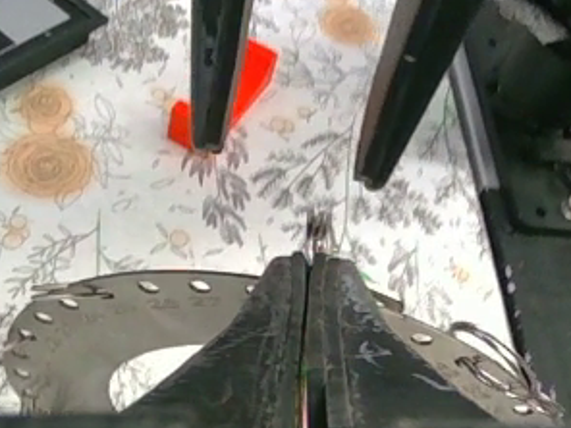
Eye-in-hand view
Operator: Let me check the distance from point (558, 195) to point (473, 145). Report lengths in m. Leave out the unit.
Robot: 0.059
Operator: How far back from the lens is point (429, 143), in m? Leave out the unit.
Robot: 0.490
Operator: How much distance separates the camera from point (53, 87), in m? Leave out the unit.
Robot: 0.456
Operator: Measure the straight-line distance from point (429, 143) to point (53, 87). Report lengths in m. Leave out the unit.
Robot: 0.216
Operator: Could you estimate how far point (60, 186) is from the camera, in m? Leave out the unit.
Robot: 0.419
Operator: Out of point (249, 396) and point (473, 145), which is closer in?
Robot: point (249, 396)
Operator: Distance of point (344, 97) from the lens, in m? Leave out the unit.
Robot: 0.499
